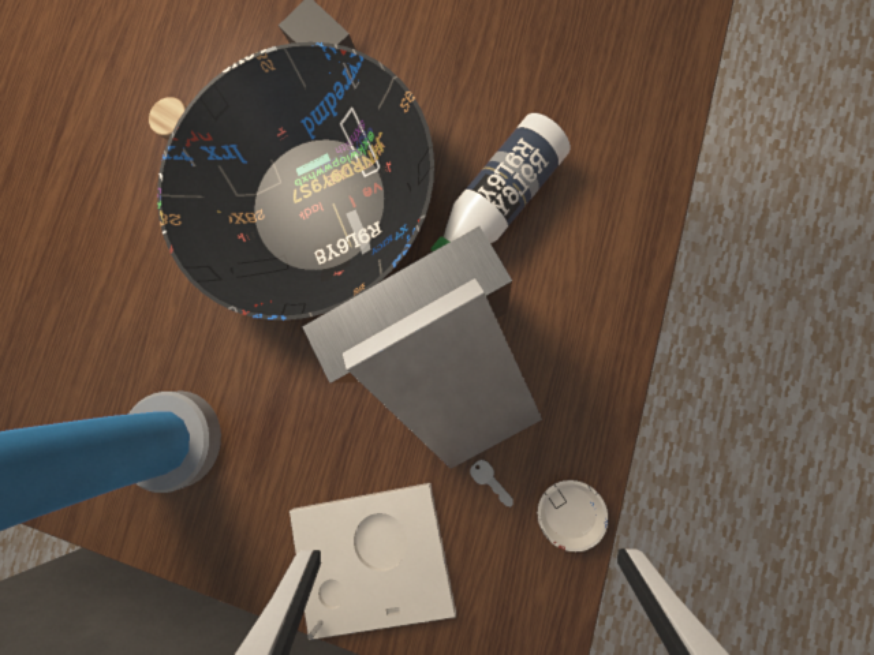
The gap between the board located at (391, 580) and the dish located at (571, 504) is 8 cm.
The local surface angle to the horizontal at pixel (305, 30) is 0 degrees.
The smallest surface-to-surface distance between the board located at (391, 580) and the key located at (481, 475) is 4 cm.
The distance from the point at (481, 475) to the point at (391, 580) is 11 cm.
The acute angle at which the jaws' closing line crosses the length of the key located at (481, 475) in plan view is 48 degrees.
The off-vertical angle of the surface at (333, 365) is 90 degrees.
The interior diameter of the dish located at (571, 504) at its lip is 5 cm.
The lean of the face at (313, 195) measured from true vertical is 90 degrees.
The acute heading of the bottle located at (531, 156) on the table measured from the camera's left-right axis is 50 degrees.
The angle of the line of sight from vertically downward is 10 degrees.
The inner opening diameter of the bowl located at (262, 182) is 23 cm.
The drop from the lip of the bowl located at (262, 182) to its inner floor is 6 cm.
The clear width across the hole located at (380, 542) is 5 cm.
